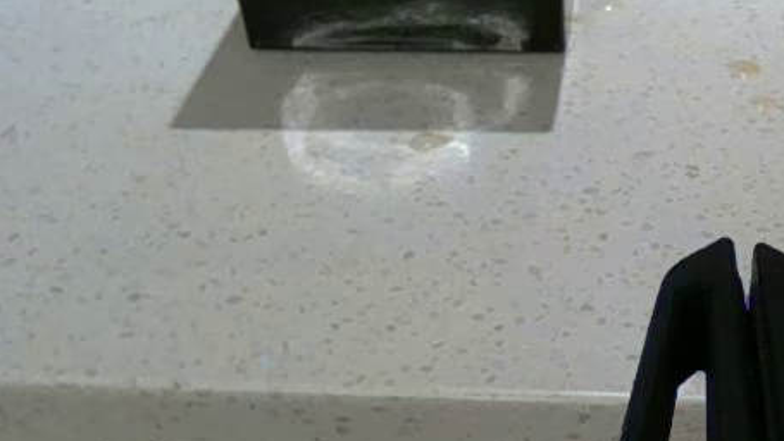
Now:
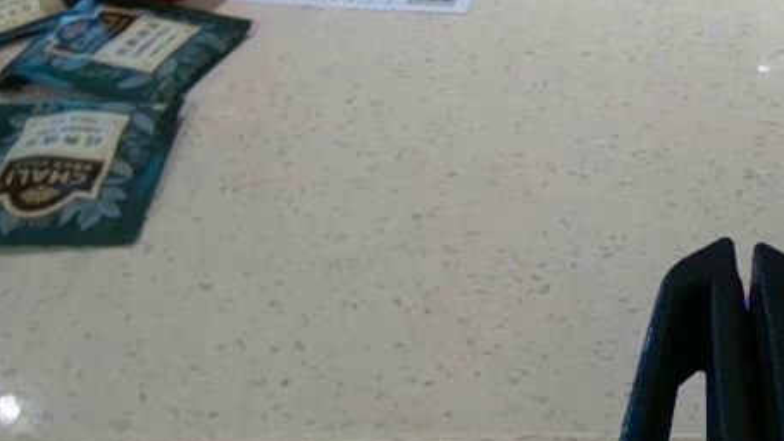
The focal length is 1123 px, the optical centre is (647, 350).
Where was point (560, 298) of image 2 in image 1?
out of view
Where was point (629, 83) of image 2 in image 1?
out of view
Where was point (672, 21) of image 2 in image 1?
out of view
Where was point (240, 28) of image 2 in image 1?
out of view
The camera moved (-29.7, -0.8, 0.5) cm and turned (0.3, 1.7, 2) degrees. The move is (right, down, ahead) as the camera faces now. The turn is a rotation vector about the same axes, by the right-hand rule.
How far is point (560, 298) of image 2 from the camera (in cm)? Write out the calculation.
Match in image 1: out of view, so can't triangulate
Estimated depth ≈ 35.8 cm
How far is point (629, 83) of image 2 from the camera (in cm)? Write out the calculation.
Match in image 1: out of view, so can't triangulate
Estimated depth ≈ 46.0 cm
